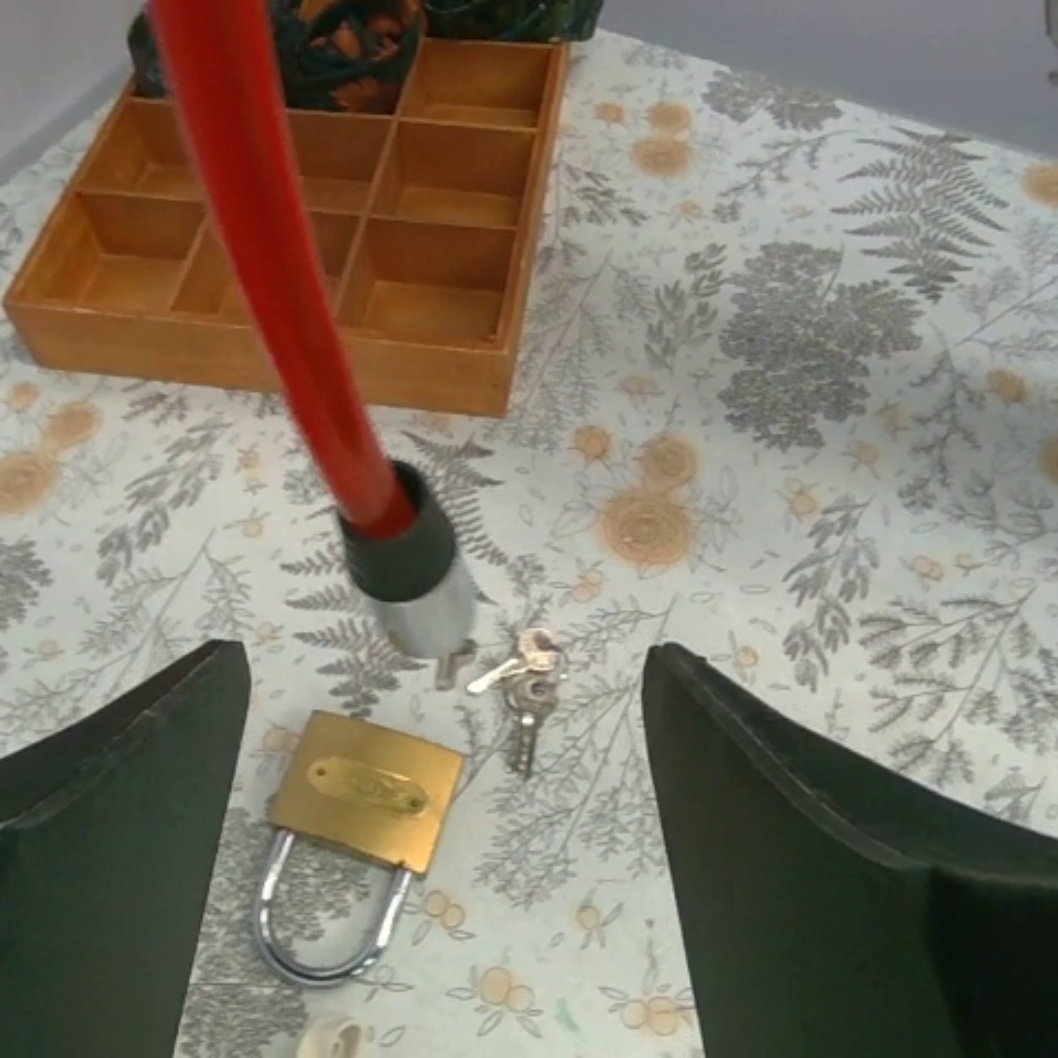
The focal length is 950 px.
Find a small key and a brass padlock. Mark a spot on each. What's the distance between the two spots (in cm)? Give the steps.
Small key: at (527, 688), depth ≈ 40.6 cm
Brass padlock: at (366, 792), depth ≈ 37.1 cm
Gap across the image ≈ 7.4 cm
Depth gap = 40.6 − 37.1 = 3.5 cm
Distance = √(gap across the image² + depth gap²) = √(7.4² + 3.5²) = 8.2 cm
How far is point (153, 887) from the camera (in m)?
0.104
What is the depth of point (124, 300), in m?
0.538
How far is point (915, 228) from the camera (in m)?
0.555
